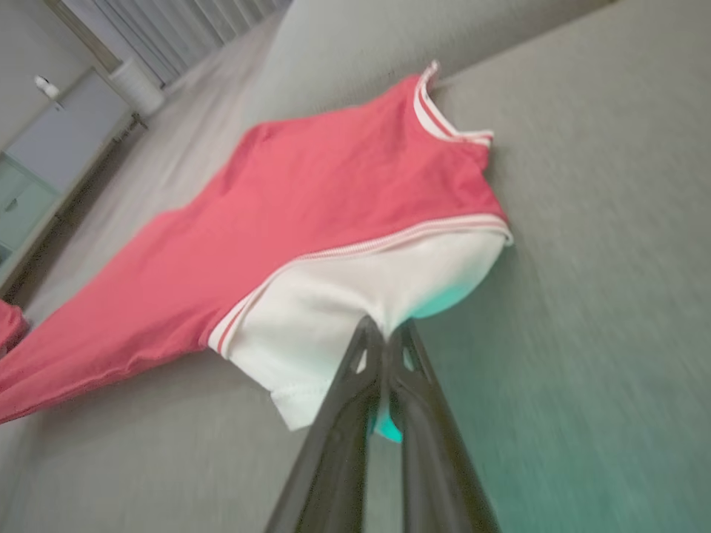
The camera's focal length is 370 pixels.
(1) When you look at this picture and think about how far things are from the camera, which would you say is nearer, the spot at pixel (349, 70) or the spot at pixel (147, 61)?
A) the spot at pixel (349, 70)
B) the spot at pixel (147, 61)
Solution: A)
(2) When you look at this picture and think about how far things are from the camera, which would you say is nearer, the spot at pixel (371, 52) or the spot at pixel (561, 457)?
A) the spot at pixel (561, 457)
B) the spot at pixel (371, 52)
Solution: A)
(3) When you look at this picture and think about how far things are from the camera, which would you say is nearer, the spot at pixel (547, 235) or the spot at pixel (387, 454)?
A) the spot at pixel (547, 235)
B) the spot at pixel (387, 454)
Solution: B)
(4) how far away is the spot at pixel (309, 175) from the camera in this shot
A) 0.27 metres
B) 0.06 metres
C) 0.13 metres
D) 0.03 metres
Solution: A)
